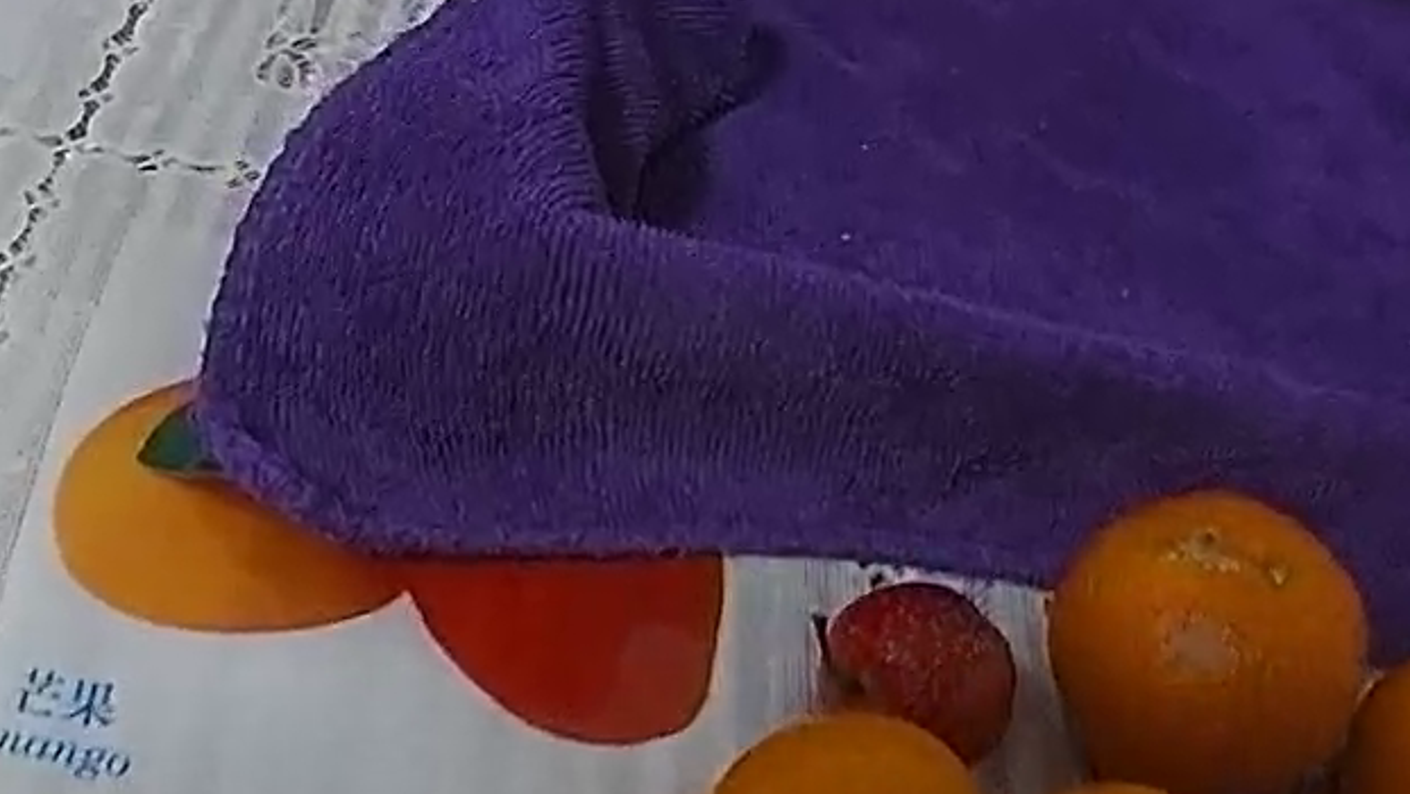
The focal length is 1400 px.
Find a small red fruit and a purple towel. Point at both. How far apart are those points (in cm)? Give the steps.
Small red fruit: pixel (916, 654), depth ≈ 15.6 cm
Purple towel: pixel (991, 141), depth ≈ 24.0 cm
Offset in the image plane ≈ 8.4 cm
Depth offset = 24.0 - 15.6 = 8.4 cm
Distance = √(offset in the image plane² + depth offset²) = √(8.4² + 8.4²) = 11.9 cm
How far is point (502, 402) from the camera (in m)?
0.165
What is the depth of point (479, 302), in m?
0.159
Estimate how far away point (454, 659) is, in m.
0.162
